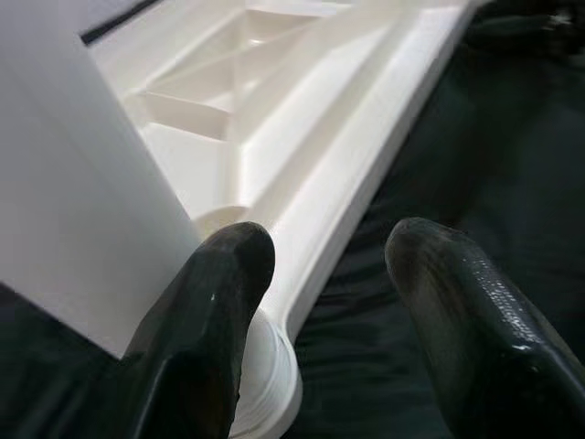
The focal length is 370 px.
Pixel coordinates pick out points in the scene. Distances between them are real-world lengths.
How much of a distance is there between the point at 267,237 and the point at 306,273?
0.303 ft

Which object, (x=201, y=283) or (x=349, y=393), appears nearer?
(x=201, y=283)

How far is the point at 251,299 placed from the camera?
0.274 feet

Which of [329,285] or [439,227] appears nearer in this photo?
[439,227]

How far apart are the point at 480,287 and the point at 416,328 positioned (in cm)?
2.5

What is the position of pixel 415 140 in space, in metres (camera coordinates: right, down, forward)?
(0.083, -0.055, 0.257)

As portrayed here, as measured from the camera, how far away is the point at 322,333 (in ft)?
0.58

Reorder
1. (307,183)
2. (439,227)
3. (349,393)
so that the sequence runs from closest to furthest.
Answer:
(439,227)
(349,393)
(307,183)

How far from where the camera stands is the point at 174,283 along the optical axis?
2.65 inches

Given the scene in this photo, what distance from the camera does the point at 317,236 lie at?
19.5cm

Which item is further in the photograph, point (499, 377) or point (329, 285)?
point (329, 285)

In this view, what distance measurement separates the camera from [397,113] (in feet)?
0.82

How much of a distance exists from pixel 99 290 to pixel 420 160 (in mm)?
219

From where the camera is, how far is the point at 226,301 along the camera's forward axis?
2.54 inches

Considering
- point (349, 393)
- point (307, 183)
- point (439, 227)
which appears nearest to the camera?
point (439, 227)

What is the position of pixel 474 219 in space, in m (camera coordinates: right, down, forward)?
(0.104, 0.000, 0.215)

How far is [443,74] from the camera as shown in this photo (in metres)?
0.30

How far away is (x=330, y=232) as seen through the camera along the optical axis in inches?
7.70

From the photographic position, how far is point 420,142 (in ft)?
0.84

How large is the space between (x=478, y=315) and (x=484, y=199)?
0.18 meters

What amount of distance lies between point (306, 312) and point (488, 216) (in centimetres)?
12.1

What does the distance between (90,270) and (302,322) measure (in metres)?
0.13

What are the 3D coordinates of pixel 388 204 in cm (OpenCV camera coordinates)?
(5.5, -0.9, 22.4)
